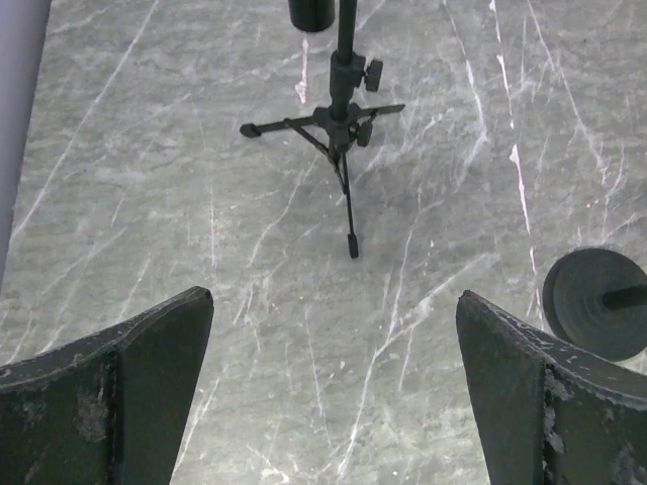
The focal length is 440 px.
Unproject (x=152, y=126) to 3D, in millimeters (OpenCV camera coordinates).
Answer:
(-175, -119, 460)

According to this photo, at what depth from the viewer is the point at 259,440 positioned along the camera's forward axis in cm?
38.0

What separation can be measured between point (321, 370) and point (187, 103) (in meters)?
0.306

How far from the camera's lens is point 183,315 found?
0.126m

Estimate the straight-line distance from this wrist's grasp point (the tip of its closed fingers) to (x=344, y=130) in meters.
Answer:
0.239

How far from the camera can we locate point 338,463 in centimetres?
37.4

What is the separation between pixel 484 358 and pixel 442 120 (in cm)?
39.2

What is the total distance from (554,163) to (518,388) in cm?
42.8

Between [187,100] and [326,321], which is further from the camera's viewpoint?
[187,100]

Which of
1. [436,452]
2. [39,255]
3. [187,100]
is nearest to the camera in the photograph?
[436,452]

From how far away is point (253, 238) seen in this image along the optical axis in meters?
0.428

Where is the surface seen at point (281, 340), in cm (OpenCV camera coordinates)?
(-3.8, 8.9, 40.2)

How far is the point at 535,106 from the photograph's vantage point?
1.530 feet

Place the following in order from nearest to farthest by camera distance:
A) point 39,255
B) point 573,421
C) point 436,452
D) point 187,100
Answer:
1. point 573,421
2. point 436,452
3. point 39,255
4. point 187,100

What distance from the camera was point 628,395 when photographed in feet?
0.198

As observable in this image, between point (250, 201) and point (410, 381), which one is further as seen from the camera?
point (250, 201)

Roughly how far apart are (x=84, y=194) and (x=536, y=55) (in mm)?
509

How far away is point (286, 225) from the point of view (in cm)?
43.1

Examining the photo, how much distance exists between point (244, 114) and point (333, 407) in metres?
0.305

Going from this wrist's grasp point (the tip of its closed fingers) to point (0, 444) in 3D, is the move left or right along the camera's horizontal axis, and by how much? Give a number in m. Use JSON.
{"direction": "left", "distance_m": 0.049}

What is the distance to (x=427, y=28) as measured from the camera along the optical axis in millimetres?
493

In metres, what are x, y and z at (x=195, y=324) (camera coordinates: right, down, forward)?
(-0.039, 0.025, 0.135)

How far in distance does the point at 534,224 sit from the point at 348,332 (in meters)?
0.218

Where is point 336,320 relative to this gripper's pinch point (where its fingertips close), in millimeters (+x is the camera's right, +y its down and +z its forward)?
(9, 54, 257)

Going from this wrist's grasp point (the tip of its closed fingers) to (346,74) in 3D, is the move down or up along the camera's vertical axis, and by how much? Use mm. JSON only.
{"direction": "up", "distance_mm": 133}

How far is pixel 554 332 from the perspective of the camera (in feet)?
1.311
